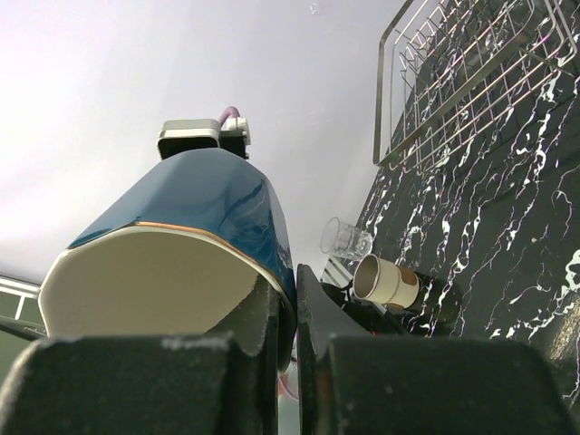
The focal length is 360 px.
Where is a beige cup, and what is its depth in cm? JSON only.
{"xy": [381, 281], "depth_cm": 55.5}
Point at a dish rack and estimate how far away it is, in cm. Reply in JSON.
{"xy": [451, 54], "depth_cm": 71.2}
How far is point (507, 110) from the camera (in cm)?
51.0
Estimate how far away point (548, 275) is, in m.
0.380
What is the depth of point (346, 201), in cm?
93.3
